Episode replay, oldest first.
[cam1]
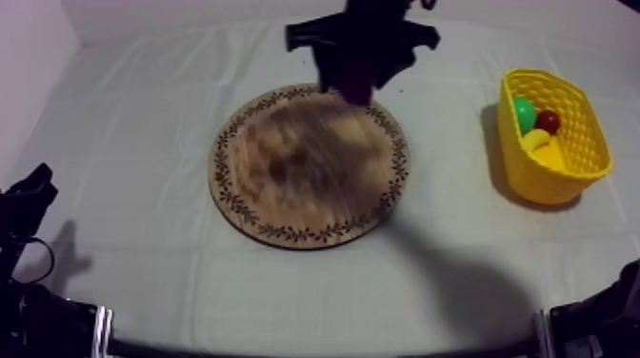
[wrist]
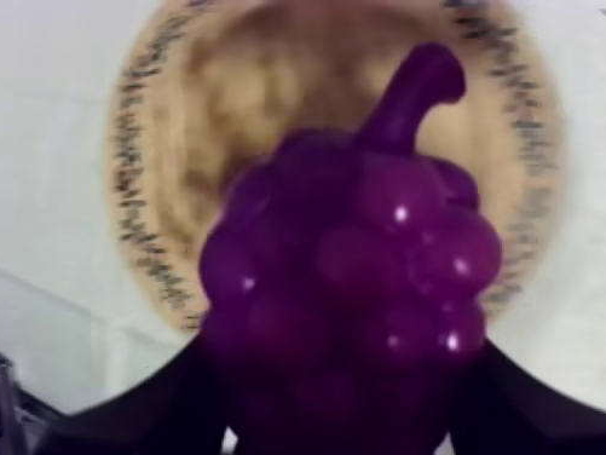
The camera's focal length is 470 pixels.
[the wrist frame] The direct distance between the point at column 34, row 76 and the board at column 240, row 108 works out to 20.4 centimetres.
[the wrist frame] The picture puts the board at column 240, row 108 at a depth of 30.3 centimetres.
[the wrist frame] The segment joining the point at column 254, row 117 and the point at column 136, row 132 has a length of 9.1 centimetres.
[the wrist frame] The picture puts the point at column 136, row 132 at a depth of 32.1 centimetres.
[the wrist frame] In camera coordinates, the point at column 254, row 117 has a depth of 30.2 centimetres.
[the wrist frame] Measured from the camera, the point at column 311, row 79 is 28.8 centimetres away.
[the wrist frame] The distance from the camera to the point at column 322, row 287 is 8.9 centimetres.
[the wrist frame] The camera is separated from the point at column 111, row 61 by 32.4 centimetres.
